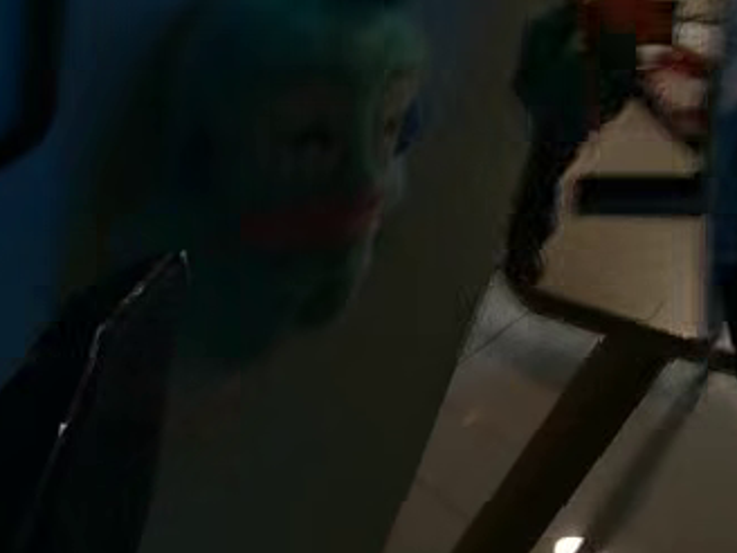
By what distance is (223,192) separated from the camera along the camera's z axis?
19.7 cm

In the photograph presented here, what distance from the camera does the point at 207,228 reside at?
0.662 feet

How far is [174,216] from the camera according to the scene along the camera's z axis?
199 mm

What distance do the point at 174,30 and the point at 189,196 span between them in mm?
38

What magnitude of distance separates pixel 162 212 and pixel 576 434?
50.8 centimetres

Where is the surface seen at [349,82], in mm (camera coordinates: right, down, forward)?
(-4, -43, 195)

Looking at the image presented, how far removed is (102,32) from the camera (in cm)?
18.0

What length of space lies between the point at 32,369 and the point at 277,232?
12.5cm

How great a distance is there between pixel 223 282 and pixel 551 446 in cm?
50.0

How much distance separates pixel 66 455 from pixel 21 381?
0.034 ft

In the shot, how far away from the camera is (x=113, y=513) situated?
0.275ft

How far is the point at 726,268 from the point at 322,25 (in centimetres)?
11.3

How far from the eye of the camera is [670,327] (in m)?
0.503

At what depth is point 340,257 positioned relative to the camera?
220 mm

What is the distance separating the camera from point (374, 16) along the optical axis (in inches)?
7.90

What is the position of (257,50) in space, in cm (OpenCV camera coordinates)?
(-2.4, -4.8, 18.6)

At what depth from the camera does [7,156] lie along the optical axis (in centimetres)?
17.4

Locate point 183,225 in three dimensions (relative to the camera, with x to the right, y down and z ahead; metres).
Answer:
(-0.041, -0.012, 0.200)
